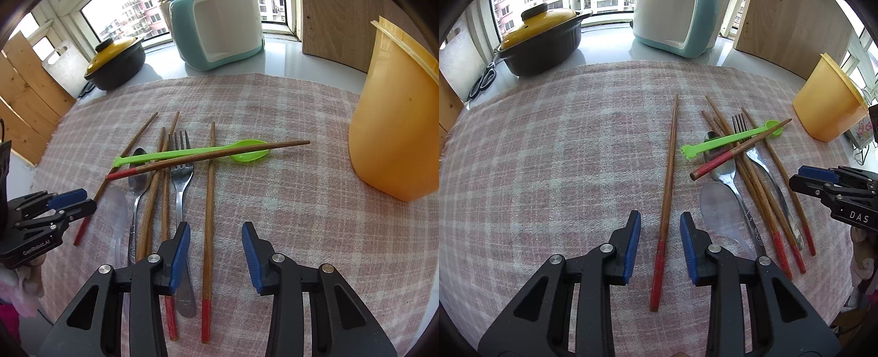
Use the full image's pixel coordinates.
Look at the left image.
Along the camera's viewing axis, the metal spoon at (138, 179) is 171 millimetres out.
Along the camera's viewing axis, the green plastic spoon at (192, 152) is 157 millimetres out.
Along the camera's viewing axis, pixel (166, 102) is 218 millimetres out.
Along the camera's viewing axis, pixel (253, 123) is 172 millimetres out.
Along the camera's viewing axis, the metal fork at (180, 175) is 164 millimetres out.
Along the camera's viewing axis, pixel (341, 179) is 129 millimetres out.
